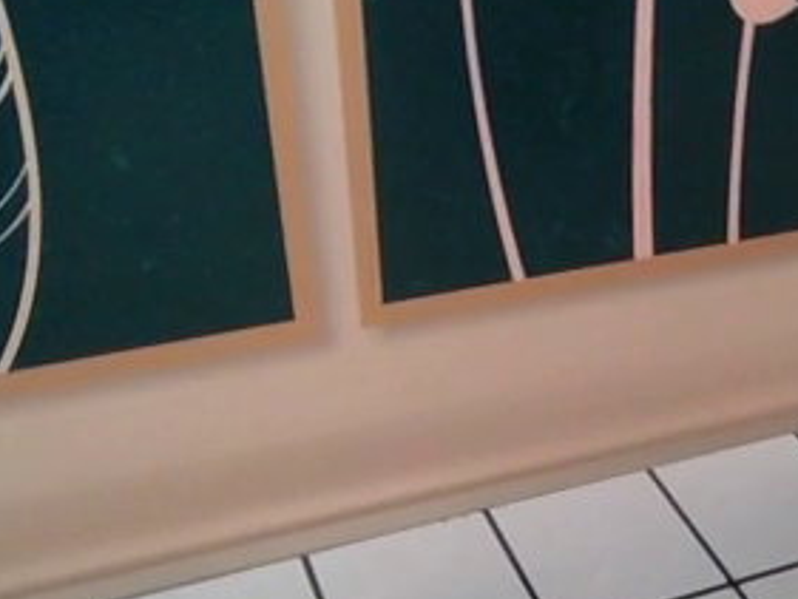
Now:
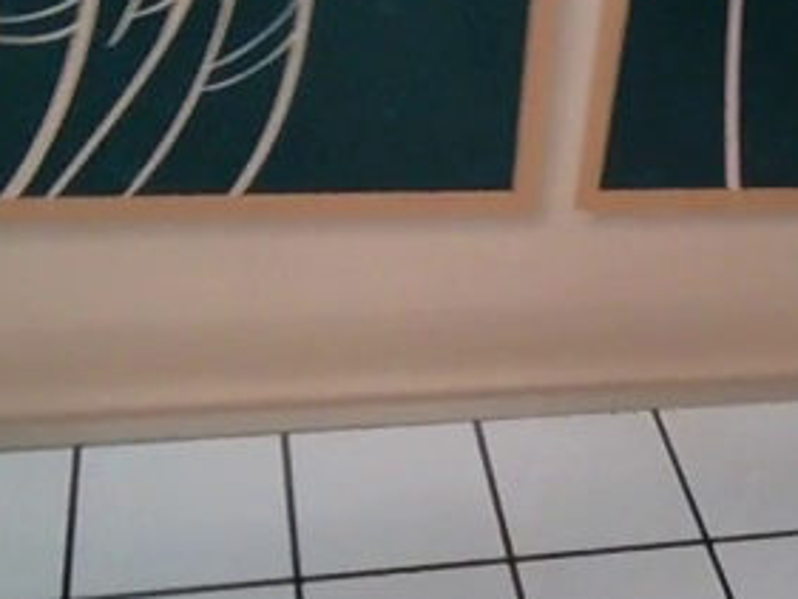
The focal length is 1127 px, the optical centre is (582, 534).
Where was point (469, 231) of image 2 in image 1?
[258, 367]
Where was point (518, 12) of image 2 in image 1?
[259, 147]
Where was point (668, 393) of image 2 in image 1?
[497, 490]
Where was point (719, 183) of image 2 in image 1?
[504, 276]
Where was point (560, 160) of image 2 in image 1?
[337, 281]
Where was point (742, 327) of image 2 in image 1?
[560, 411]
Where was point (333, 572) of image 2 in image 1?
out of view
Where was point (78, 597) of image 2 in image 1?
out of view
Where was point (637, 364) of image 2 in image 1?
[462, 466]
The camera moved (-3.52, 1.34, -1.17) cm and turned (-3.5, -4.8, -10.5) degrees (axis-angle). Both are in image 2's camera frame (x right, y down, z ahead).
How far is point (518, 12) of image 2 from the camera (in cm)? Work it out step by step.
In image 1: (259, 147)
Lens distortion: small
Without the rotation = (259, 147) rotated by (3.5, 4.8, 10.5) degrees = (434, 32)
Disparity in x = 434 - 518 = -84 px
Pixels from centre = 434 - 582 = -148 px
Depth = (focal length * move right - pixels from centre * move ahead) / disparity = (1127 * (-3.52) - (-148) * (-1.17)) / (-84) = (-3967.04 - 173.16) / (-84) = -4140.2 / (-84) = 49.3 cm
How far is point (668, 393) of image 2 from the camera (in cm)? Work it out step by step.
In image 1: (497, 490)
Lens distortion: small
Without the rotation = (497, 490) rotated by (3.5, 4.8, 10.5) degrees = (607, 415)
Disparity in x = 607 - 668 = -61 px
Pixels from centre = 607 - 582 = 25 px
Depth = (focal length * move right - pixels from centre * move ahead) / disparity = (1127 * (-3.52) - 25 * (-1.17)) / (-61) = (-3967.04 - (-29.25)) / (-61) = -3937.79 / (-61) = 64.6 cm
